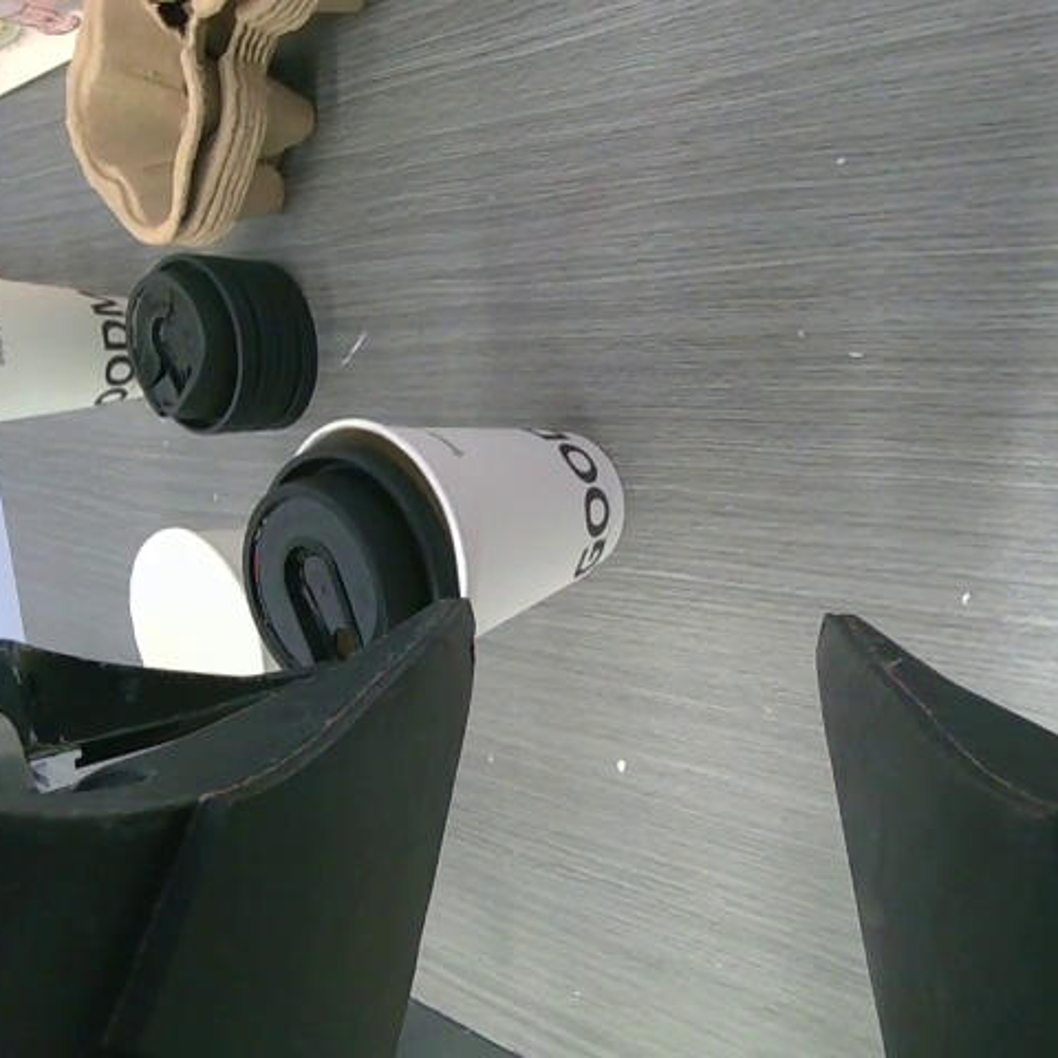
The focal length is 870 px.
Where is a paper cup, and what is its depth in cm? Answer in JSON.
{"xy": [34, 351], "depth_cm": 45.7}
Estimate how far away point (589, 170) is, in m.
0.34
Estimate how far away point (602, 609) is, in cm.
37.4
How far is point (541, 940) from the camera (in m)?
0.43
